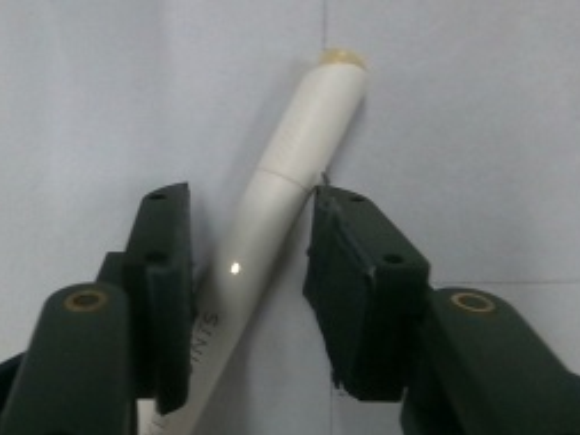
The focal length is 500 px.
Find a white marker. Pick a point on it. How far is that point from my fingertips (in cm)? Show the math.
Where the fingertips would meet: pixel (239, 253), depth ≈ 10.8 cm
White marker: pixel (331, 90), depth ≈ 9.7 cm
Forward = object depth - fingertip depth = 9.7 - 10.8 = -1.1 cm
Right of the fingertips ≈ 1.7 cm
Down from the fingertips ≈ -3.1 cm
Total distance = sqrt(forward^2 + right^2 + down^2) = sqrt((-1.1)^2 + 1.7^2 + (-3.1)^2) = 3.7 cm
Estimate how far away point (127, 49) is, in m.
0.107
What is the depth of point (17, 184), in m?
0.109
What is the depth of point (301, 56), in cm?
10.6
